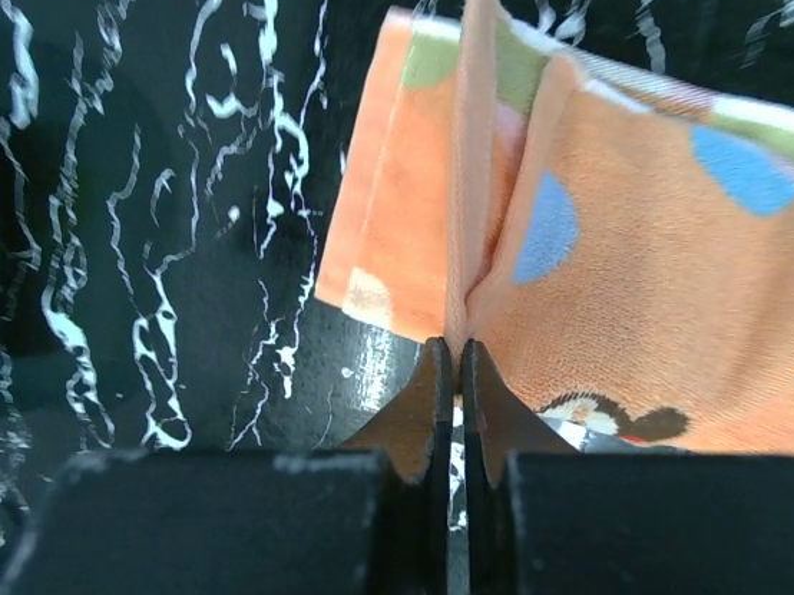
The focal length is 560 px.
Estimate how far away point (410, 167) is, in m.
0.23
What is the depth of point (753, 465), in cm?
3.4
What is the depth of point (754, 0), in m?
0.20
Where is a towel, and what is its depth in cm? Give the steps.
Position in the image: (677, 261)
Endpoints: (588, 427), (716, 93)
Span in the image = sqrt((716 - 588)**2 + (427 - 93)**2) = 358 px
Actual span ~ 13.6 cm
Depth = focal length * actual span / span in the image = 560 * 13.6 / 358 = 21.3 cm
